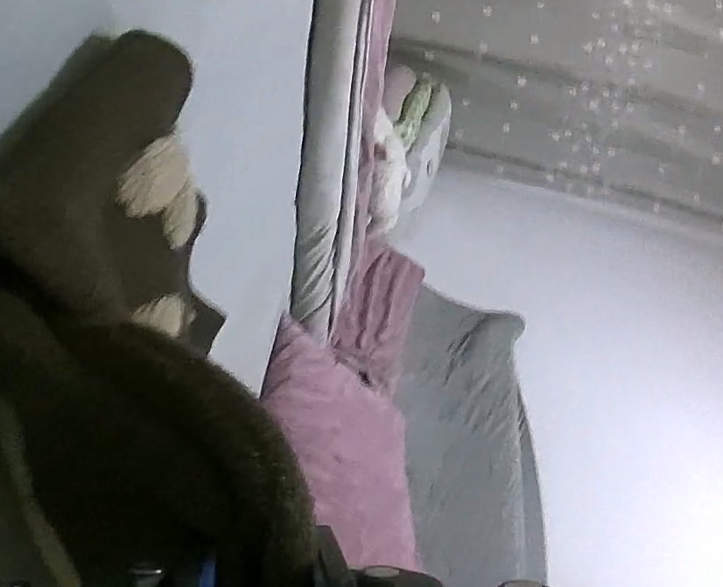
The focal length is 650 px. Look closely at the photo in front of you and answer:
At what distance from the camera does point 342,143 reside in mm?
1074

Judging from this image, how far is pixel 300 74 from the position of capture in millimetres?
927

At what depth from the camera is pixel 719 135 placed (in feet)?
8.04

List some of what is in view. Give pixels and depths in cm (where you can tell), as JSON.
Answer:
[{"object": "grey dotted curtain", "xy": [654, 26], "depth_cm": 219.2}, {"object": "brown fleece garment", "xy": [164, 446]}, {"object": "pink pillow", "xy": [347, 446], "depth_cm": 107.4}, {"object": "grey pillow", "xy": [479, 411], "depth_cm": 167.5}]

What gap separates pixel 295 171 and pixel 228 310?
40.6cm

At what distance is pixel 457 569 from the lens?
4.249 feet

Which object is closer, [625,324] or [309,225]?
[309,225]

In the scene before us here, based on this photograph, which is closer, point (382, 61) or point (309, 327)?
point (382, 61)

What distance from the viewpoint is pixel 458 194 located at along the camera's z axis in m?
2.65

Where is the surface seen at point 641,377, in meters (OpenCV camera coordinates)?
(0.943, 0.250, 2.027)

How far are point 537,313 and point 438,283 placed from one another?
35.7cm

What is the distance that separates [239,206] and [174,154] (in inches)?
15.42

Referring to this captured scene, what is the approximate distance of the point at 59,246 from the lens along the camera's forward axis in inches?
7.25

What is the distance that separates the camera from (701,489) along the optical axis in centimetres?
170.1

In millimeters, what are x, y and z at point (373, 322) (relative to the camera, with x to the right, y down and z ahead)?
(29, 70, 1582)

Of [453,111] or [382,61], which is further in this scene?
[453,111]

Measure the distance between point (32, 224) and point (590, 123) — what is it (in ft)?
8.84

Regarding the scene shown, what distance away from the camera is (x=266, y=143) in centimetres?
73.8
